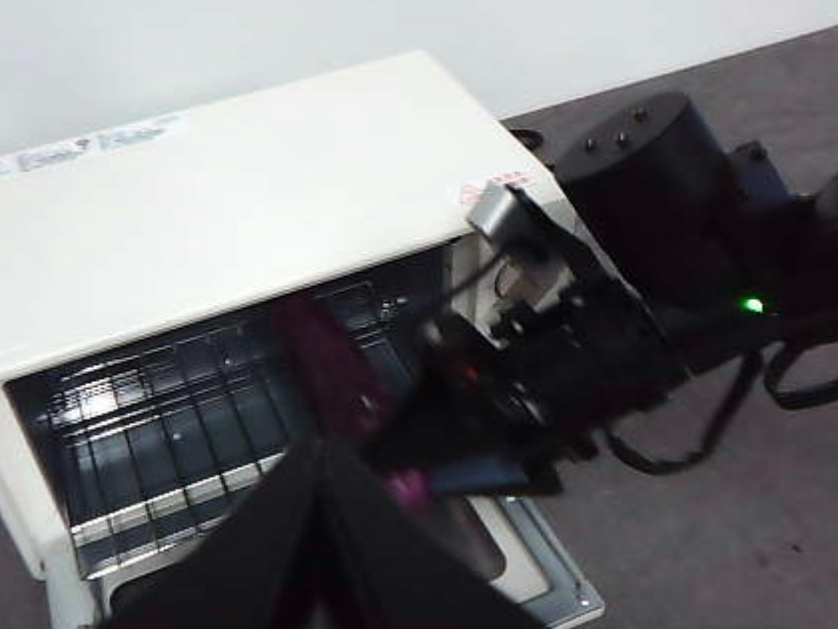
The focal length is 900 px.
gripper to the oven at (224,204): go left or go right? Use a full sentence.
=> For alignment with the oven at (224,204), the direction of travel is left.
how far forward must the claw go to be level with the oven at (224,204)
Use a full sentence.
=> The forward distance from the fingertips along the tool axis to the oven at (224,204) is 41.6 cm.
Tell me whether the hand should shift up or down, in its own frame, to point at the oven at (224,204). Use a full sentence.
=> To aim directly at the oven at (224,204), the end effector must shift, in its own frame, down.
